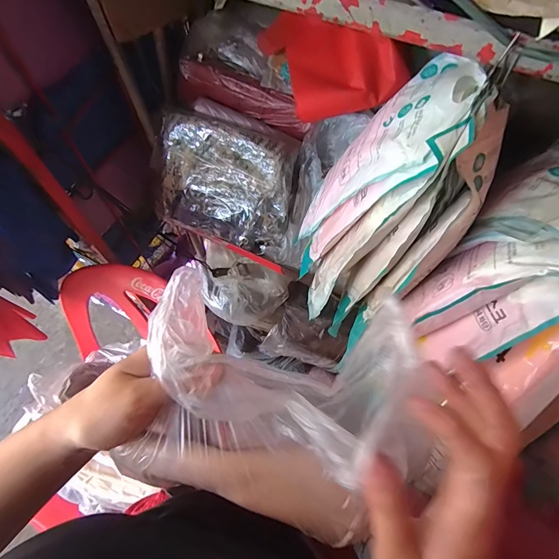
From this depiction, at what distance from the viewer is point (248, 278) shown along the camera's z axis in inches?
30.78

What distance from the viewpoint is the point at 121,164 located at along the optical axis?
59.0 centimetres

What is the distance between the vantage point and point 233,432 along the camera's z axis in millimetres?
212

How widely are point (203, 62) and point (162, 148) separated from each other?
0.130m

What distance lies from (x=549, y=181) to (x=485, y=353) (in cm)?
13.0

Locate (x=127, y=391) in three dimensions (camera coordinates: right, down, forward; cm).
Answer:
(-8.7, 6.4, 19.6)

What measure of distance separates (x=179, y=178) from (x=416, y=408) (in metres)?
0.487

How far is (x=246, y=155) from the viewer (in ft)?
1.626

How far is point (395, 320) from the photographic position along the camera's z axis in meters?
0.180

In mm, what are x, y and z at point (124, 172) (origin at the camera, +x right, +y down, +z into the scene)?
(-268, -183, 601)

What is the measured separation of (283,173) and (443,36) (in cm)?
29.2

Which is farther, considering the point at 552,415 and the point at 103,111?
the point at 103,111

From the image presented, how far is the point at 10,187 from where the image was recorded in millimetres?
418

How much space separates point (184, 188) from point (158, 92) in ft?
0.508

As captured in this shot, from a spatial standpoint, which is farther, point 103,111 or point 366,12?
point 103,111

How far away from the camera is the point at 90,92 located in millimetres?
463

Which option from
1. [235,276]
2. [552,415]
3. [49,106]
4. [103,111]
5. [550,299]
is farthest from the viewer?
[235,276]

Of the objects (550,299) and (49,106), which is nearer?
(550,299)

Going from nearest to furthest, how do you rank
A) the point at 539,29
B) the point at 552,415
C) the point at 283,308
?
the point at 539,29
the point at 552,415
the point at 283,308

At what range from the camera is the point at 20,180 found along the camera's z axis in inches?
16.74

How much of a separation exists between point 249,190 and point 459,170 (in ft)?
1.122

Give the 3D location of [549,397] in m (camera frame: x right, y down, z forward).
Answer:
(0.179, 0.078, 0.223)

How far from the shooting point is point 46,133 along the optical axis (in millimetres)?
435
